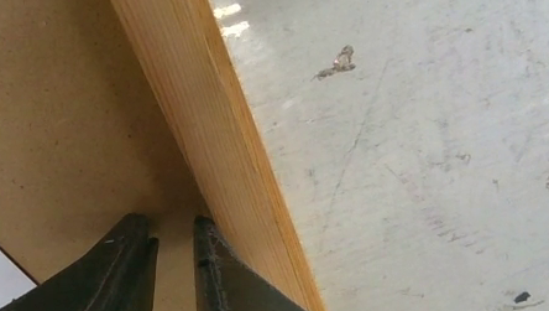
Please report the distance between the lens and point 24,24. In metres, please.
Roughly 0.116 metres.
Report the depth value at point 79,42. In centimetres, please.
Roughly 12.2 centimetres.
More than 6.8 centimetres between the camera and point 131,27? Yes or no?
Yes.
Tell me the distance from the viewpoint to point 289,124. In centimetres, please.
Roughly 15.2 centimetres.
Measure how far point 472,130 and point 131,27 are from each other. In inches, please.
Roughly 4.2 inches.
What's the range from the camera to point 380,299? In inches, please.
Roughly 7.6 inches.
